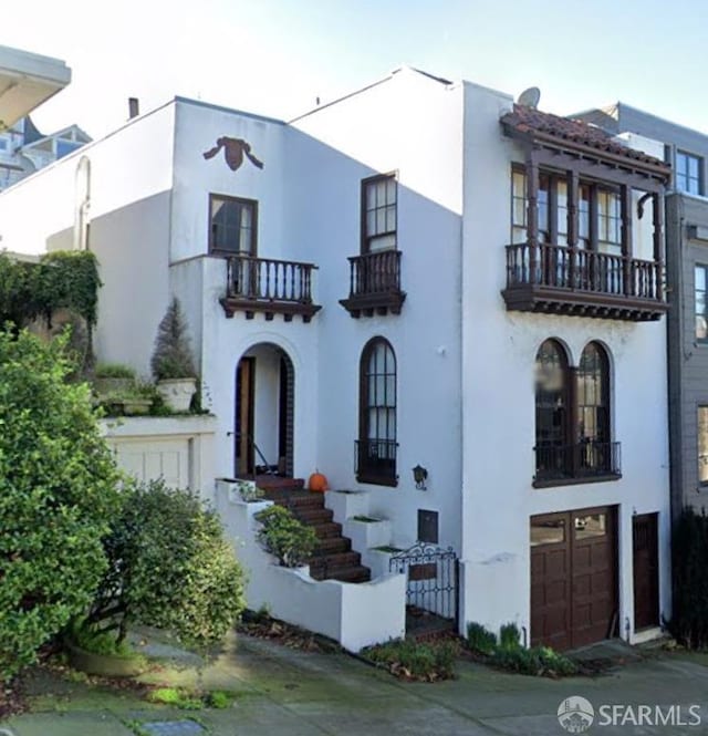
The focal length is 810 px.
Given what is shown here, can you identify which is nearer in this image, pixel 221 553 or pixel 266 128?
pixel 221 553

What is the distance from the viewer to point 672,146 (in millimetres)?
21328

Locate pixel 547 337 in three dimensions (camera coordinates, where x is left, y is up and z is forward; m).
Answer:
(-3.53, 0.57, 14.90)

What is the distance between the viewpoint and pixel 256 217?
56.3 ft

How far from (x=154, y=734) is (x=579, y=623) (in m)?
10.6

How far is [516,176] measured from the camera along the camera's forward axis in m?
14.5

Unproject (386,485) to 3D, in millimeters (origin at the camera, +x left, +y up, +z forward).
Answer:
(-594, -2135, 14820)

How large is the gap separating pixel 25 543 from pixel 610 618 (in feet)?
41.3

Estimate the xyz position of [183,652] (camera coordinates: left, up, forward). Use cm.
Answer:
(207, -345, 988)

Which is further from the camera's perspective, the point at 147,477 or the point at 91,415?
the point at 147,477

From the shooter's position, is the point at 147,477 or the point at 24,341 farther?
the point at 147,477

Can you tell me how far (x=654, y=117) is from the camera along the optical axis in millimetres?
21609

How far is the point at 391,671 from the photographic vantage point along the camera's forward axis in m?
10.7

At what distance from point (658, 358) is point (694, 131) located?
9091 mm

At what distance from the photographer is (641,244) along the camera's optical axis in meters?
16.7

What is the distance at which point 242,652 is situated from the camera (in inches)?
426

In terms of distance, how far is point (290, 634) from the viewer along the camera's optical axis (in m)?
11.9

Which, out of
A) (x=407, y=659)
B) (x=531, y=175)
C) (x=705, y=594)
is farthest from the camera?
(x=705, y=594)

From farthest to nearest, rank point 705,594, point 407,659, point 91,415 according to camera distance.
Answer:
1. point 705,594
2. point 407,659
3. point 91,415

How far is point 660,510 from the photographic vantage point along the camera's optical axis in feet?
55.8

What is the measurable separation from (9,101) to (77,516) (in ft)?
13.4

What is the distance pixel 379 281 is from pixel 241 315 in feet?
8.81

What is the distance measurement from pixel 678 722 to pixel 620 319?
7879mm
